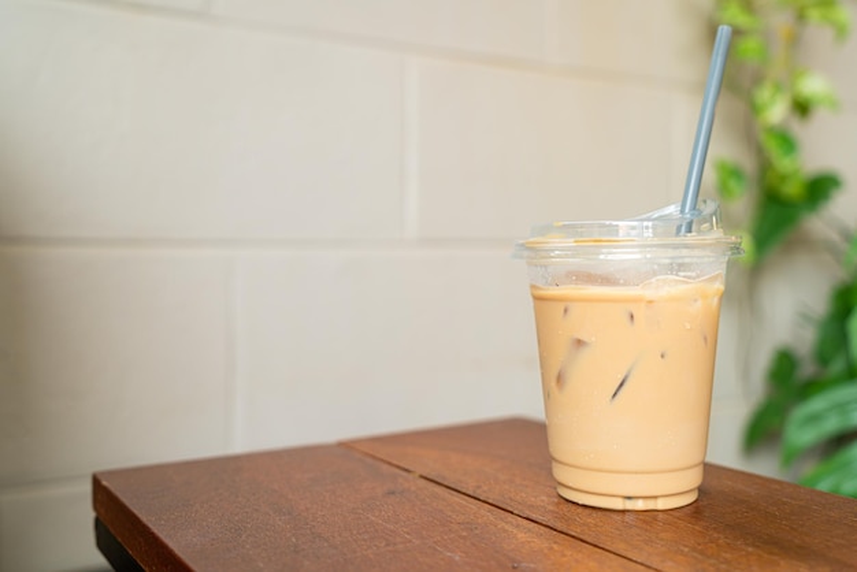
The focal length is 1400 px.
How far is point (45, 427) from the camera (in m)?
0.838
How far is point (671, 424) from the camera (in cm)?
59.1
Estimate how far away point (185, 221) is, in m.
0.885
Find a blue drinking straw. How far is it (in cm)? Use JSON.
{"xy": [704, 126], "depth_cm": 61.4}
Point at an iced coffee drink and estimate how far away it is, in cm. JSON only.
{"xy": [629, 356], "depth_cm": 58.6}
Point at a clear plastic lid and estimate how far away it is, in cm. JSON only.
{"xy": [633, 236], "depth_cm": 59.0}
